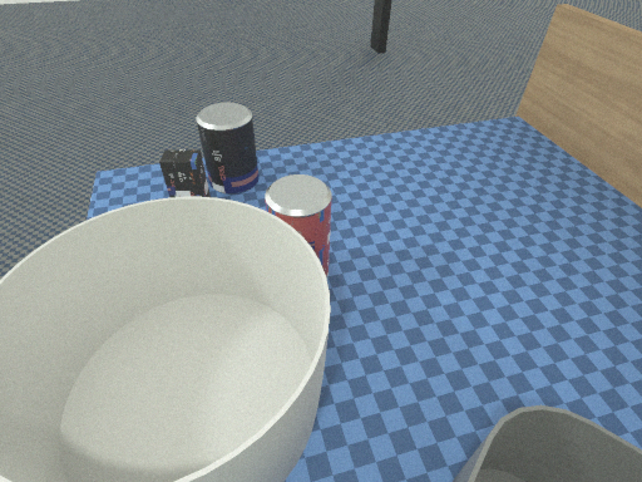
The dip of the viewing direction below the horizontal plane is 44 degrees.
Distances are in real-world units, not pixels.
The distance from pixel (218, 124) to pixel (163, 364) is 29.7 cm.
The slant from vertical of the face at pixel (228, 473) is 1 degree.
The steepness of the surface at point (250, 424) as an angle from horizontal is 0 degrees.
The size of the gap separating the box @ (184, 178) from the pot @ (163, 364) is 14.0 cm.
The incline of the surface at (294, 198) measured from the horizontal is 0 degrees.
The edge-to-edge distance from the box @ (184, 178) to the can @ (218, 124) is 1.8 cm.
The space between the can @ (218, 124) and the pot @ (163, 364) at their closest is 17.6 cm.
